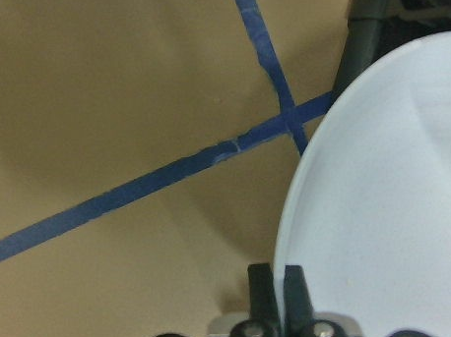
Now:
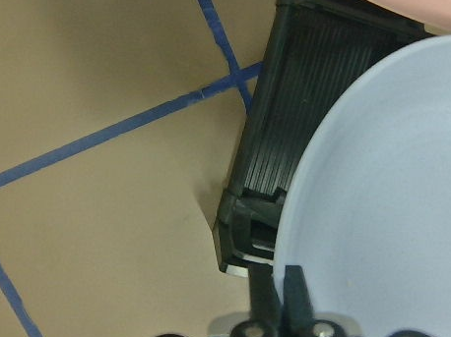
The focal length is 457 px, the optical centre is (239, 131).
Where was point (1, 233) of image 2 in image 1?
out of view
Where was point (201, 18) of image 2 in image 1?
[238, 25]
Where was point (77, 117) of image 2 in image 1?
[32, 187]
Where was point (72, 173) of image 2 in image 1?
[23, 280]
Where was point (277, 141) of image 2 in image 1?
hidden
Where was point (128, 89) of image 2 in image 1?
[120, 140]
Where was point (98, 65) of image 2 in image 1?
[70, 100]
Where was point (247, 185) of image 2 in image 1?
hidden
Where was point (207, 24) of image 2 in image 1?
[247, 35]
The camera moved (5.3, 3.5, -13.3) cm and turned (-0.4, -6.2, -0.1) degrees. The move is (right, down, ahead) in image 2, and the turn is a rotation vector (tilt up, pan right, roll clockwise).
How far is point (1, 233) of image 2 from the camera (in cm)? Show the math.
Match in image 1: out of view, so can't triangulate
Depth ~ 35.3 cm
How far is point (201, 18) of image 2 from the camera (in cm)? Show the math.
Match in image 1: (238, 25)
Lens distortion: small
With the camera's turn undone = (238, 25) rotated by (0.4, 6.2, 0.1) degrees = (288, 21)
Disparity in x = 288 - 201 = 87 px
Pixels from centre = 288 - 239 = 49 px
Depth = (focal length * move right - pixels from centre * move ahead) / disparity = (457 * 5.3 - 49 * (-13.3)) / 87 = (2422.1 - (-651.7)) / 87 = 3073.8 / 87 = 35.3 cm
